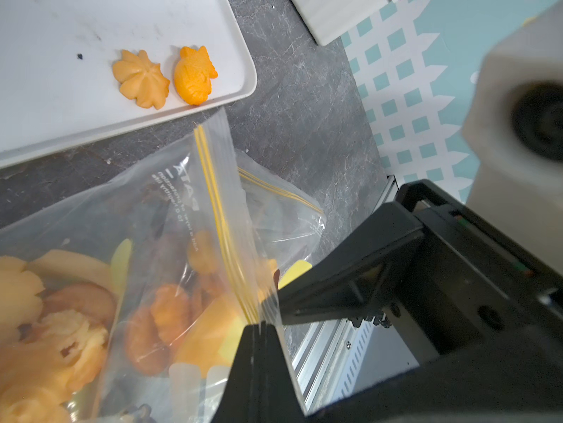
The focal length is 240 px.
Query: The white tray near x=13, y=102: how far in front of the fingers, along the direction the hand points?
Result: 86 mm
Query: Work out how far the gripper fingertips are from the ziploc bag near x=18, y=309.
Result: 110 mm
Query: How far does the yellow zip strip near x=255, y=179 sit from the gripper fingertips?
Result: 188 mm
